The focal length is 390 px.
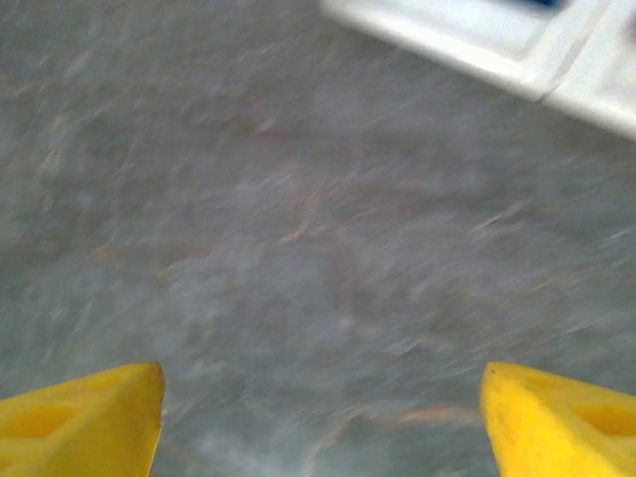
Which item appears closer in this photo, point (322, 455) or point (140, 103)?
point (322, 455)

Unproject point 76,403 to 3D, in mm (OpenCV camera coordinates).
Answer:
(-45, 31, 70)

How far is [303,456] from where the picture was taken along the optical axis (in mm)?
181

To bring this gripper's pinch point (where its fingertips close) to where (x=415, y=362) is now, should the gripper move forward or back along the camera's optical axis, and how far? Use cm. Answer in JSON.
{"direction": "forward", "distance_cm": 8.6}

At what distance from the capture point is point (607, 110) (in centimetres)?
15.7

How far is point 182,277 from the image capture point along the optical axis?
0.21 m

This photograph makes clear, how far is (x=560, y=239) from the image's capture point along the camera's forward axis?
0.585 feet

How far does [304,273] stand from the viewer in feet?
0.66

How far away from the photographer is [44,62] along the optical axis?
10.96 inches

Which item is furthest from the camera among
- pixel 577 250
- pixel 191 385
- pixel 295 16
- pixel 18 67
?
pixel 18 67

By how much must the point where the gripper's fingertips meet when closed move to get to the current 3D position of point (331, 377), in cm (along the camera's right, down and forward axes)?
(0.4, 3.3, 9.3)

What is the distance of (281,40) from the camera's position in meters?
0.24

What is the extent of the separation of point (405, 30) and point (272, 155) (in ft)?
0.31

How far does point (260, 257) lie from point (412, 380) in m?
0.10

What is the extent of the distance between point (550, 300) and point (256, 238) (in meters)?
0.15

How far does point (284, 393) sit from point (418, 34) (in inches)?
7.26

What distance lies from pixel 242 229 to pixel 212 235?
18 mm

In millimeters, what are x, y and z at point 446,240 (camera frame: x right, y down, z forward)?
(61, 3, 189)

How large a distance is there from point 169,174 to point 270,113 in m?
0.07

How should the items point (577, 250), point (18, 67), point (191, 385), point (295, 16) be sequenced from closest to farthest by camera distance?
point (577, 250), point (191, 385), point (295, 16), point (18, 67)

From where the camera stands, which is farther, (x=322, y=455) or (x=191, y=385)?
(x=191, y=385)

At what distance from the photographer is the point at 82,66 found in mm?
270

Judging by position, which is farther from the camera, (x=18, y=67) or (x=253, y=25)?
(x=18, y=67)

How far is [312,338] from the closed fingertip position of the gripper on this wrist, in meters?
0.10

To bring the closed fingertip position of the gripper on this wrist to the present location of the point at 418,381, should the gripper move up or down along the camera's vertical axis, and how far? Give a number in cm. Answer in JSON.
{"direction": "down", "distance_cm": 3.2}

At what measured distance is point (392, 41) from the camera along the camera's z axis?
221 mm

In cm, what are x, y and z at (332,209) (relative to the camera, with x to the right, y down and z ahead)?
(0.5, -1.4, 20.6)
